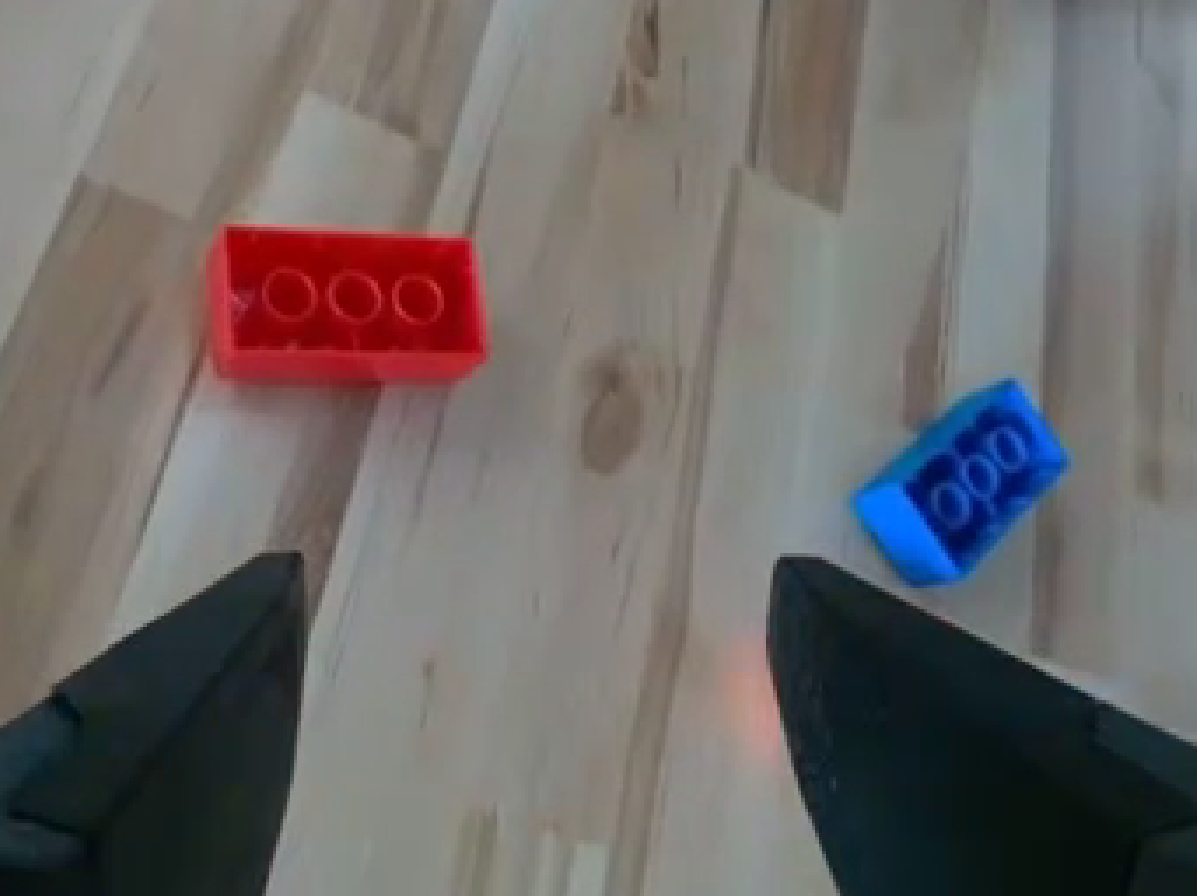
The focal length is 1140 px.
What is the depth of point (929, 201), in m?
0.388
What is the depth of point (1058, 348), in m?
0.393
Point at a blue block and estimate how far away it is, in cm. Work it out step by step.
Position in the image: (946, 498)
Edges: (922, 439), (1007, 531)
Size in the image = √((1007 − 922)² + (531 − 439)²) = 125 px
Physical size ≈ 3.8 cm
Depth = focal length × physical size / size in the image = 1140 × 3.8 / 125 = 34.7 cm
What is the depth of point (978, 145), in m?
0.406
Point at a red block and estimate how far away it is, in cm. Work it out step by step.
Position in the image: (348, 306)
Edges: (210, 301), (479, 311)
Size in the image = √((479 − 210)² + (311 − 301)²) = 269 px
Physical size ≈ 6.6 cm
Depth = focal length × physical size / size in the image = 1140 × 6.6 / 269 = 28.0 cm
